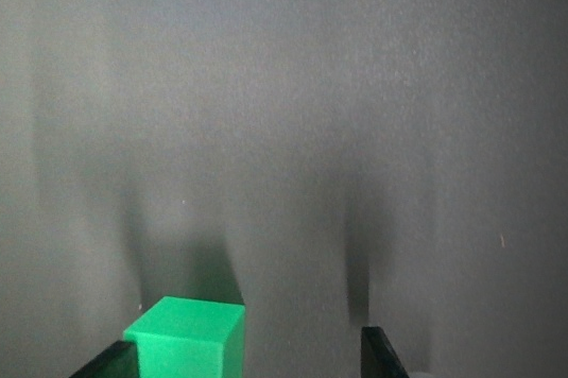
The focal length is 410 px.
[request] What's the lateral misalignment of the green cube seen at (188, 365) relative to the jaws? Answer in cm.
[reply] 1.9 cm left.
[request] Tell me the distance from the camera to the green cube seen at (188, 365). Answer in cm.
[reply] 13.8 cm.
